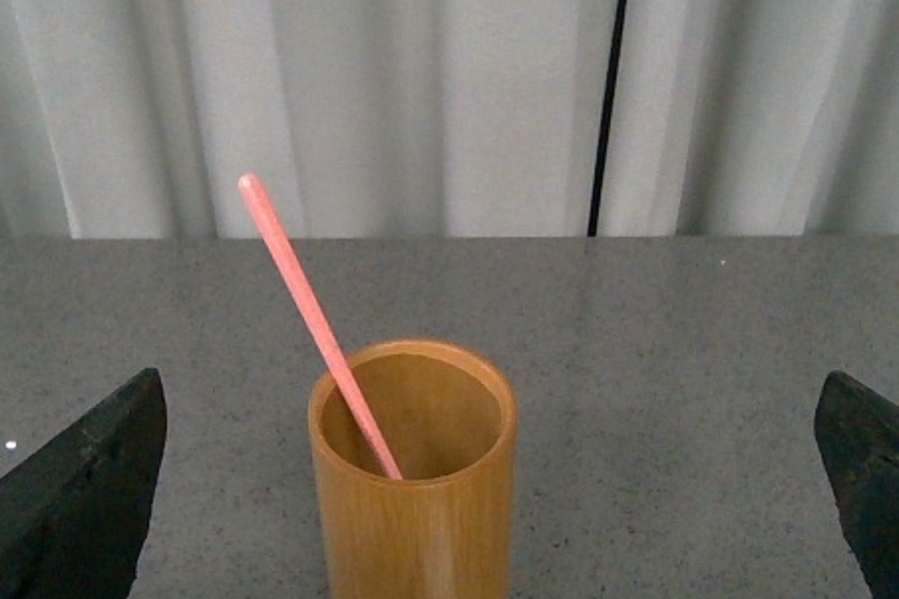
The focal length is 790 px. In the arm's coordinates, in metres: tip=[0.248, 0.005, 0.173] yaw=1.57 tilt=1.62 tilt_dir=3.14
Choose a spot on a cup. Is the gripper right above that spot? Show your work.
Cup: at (416, 544)
Where the gripper would land: below the image
Gap right in the image ≈ -0.010 m
Gap up in the image ≈ 0.126 m
Image right, in the arm's axes = (cos(yaw), sin(yaw)) = (cos(1.57), sin(1.57)) = (0.001, 1.000)
Image up, in the arm's axes = (-sin(yaw), cos(yaw)) = (-1.000, 0.001)
Move = gap right × image right + gap up × image up = -0.010 × (0.001, 1.000) + 0.126 × (-1.000, 0.001) = (-0.126, -0.010) m
New position = tip + move = (0.248, 0.005) + (-0.126, -0.010) = (0.122, -0.005) m
Distance to move = √((-0.126)² + (-0.010)²) = 0.126 m
Lined up (within 0.02 m)? 0.126 ≥ 0.02, so no
